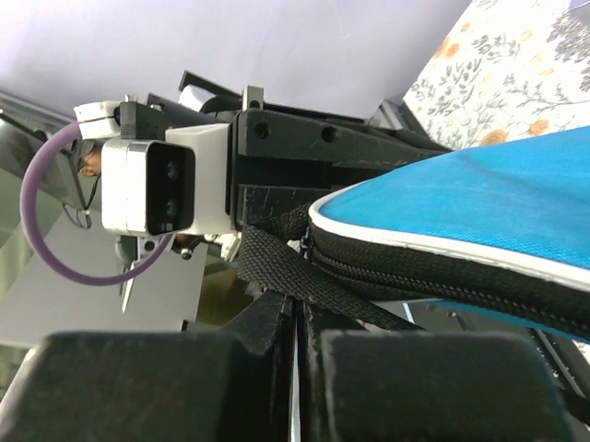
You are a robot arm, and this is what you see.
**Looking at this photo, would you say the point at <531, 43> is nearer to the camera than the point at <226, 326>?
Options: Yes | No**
No

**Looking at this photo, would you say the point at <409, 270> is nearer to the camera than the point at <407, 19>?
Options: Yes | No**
Yes

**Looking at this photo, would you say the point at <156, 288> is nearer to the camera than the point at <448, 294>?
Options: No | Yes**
No

